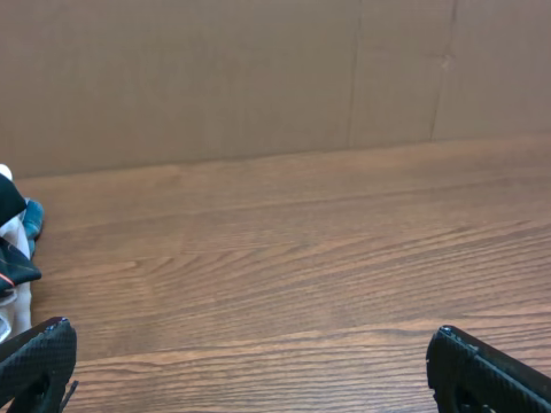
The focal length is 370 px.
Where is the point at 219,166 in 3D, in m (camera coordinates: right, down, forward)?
(-0.089, -0.063, 0.590)

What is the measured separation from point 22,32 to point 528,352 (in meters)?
0.660

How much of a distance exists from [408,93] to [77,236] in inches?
20.72

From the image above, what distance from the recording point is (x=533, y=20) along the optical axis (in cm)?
57.7

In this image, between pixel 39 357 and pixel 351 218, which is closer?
pixel 39 357

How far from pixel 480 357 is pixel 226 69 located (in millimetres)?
534

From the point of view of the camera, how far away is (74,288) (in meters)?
0.352

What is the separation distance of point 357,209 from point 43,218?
1.323ft

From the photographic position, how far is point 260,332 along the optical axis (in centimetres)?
30.5

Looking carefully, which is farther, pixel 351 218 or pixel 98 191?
pixel 98 191

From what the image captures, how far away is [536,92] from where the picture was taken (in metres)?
0.638

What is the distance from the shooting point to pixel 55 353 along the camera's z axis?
83mm

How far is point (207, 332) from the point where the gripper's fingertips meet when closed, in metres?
0.228

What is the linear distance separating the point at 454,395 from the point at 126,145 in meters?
0.583

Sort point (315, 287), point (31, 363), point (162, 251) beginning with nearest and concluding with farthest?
point (31, 363), point (315, 287), point (162, 251)

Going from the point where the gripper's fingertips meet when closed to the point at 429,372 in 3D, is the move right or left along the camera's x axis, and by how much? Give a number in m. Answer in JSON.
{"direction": "right", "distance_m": 0.046}

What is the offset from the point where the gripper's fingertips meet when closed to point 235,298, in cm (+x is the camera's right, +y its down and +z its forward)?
(-3.0, 5.0, 24.3)

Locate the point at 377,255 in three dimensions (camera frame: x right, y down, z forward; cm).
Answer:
(10.4, 5.0, 38.9)

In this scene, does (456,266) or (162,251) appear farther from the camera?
(162,251)

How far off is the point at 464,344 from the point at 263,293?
0.885ft

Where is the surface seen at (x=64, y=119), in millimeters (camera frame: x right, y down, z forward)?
(-319, -131, 546)

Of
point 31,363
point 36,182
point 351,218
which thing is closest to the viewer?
point 31,363

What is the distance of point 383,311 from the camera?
1.057 ft

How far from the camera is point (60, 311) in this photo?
327mm

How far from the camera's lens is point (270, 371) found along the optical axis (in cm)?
27.4

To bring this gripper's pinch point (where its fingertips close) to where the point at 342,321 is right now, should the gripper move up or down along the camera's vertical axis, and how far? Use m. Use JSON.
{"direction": "down", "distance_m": 0.062}

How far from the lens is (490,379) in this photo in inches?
2.93
